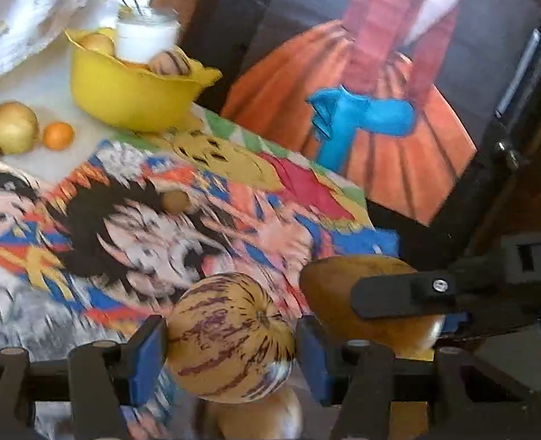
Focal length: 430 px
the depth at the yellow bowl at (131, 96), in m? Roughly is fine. 0.47 meters, roughly.
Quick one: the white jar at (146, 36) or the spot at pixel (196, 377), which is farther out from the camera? It's the white jar at (146, 36).
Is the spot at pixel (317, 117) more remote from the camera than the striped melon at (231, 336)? yes
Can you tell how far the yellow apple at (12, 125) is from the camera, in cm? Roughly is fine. It's 34 centimeters away.
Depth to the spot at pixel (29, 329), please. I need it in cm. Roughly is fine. About 22 centimeters.
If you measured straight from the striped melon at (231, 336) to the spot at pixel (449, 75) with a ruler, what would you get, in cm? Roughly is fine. Around 93 centimeters, point to point.
